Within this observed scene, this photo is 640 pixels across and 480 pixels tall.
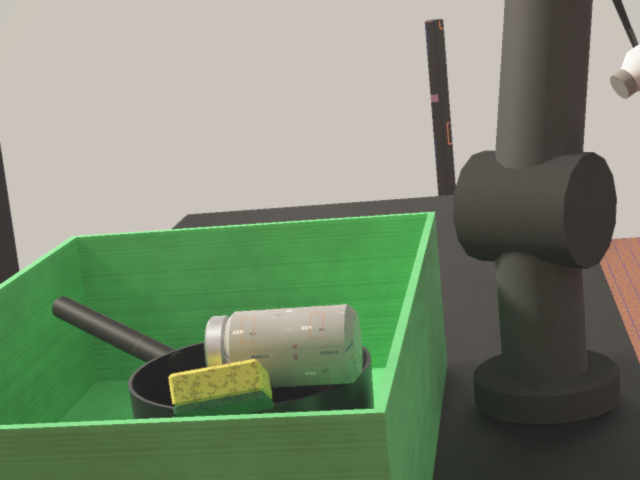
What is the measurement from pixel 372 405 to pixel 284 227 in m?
0.367

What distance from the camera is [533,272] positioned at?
1174 millimetres

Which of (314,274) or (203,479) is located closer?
(203,479)

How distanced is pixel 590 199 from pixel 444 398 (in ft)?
0.850

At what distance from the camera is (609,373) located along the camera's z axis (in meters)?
1.200

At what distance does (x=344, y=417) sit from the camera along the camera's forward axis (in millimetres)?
764

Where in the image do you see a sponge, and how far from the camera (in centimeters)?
[221,390], 85.5 centimeters

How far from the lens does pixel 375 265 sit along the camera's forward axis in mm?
1354

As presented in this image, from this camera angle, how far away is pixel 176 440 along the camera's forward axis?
78.2cm

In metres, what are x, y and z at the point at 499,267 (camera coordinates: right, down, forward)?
(0.170, 0.026, 1.202)

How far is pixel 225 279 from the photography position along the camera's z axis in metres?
1.380

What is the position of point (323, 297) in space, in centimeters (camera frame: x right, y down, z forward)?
(0.4, 6.2, 137.0)

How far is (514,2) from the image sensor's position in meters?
1.176

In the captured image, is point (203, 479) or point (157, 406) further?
point (157, 406)

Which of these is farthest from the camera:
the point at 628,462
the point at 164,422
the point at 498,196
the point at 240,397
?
the point at 498,196

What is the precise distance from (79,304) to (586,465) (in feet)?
1.602

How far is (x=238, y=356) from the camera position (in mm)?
962

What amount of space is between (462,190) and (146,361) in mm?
332
